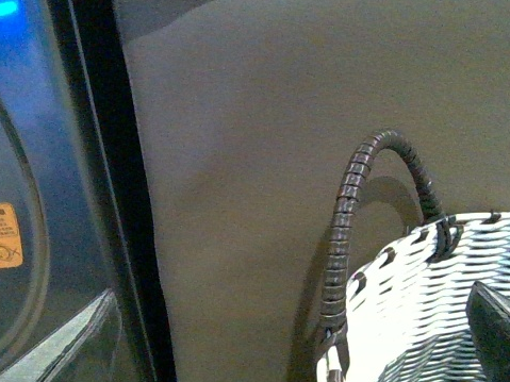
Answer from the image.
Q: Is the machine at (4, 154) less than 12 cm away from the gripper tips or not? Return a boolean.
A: false
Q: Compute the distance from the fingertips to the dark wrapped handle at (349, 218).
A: ~10.5 cm
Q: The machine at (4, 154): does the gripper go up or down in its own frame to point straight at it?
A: down
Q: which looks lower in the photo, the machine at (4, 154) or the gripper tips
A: the gripper tips
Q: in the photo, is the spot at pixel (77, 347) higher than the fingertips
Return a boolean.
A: false
